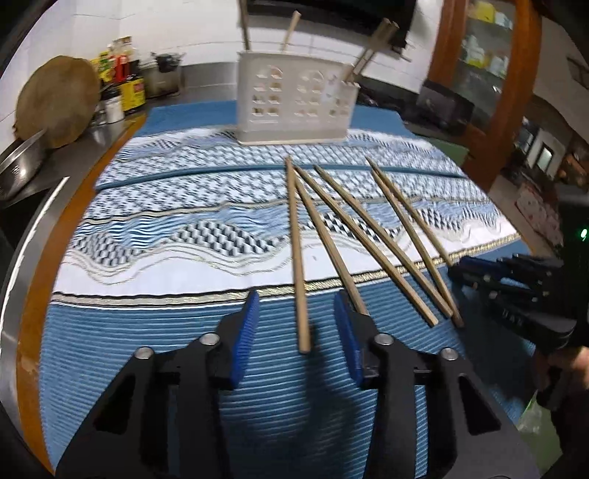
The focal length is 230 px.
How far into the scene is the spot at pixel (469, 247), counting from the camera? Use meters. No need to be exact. 0.23 m
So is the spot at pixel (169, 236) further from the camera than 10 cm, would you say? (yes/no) yes
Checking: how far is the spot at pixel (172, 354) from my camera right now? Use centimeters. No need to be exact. 7 cm
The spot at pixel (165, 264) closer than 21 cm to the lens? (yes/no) yes
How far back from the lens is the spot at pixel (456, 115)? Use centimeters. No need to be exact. 83 cm
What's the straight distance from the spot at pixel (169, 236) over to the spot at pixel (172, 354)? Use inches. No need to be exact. 5 in
